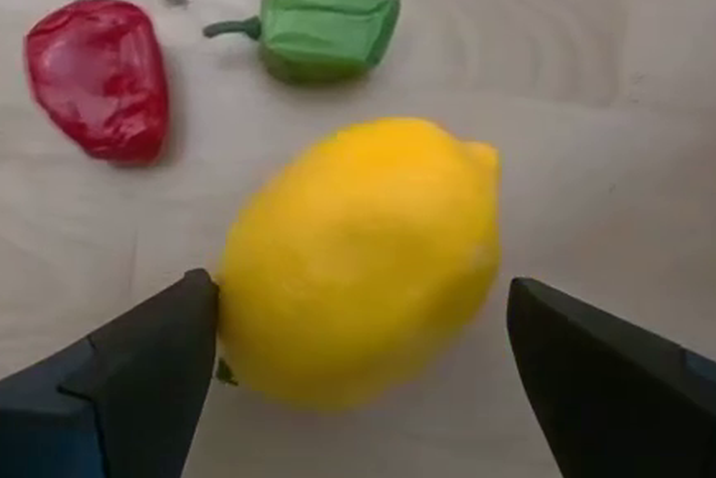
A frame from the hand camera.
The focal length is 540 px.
Is the list [the small red pepper @ (92, 48), the green pepper @ (323, 25)] already sorted by image x from smallest to largest, with x growing rightward?
yes
Say someone nudges the small red pepper @ (92, 48) straight away from the middle of the picture. Would it slide right or left?
left
